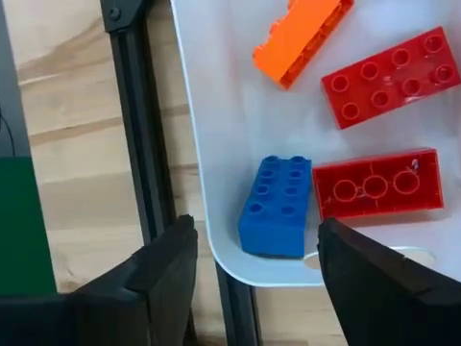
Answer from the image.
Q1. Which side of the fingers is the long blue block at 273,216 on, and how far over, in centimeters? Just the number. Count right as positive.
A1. +1.1

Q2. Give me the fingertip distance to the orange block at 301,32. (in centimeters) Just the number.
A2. 11.7

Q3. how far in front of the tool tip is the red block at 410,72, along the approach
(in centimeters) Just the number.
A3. 7.8

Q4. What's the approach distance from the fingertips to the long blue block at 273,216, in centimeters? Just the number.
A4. 4.4

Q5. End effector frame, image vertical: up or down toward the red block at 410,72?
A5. up

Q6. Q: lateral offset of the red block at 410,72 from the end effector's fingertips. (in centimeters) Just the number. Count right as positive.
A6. +8.6

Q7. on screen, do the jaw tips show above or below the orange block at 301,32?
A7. below

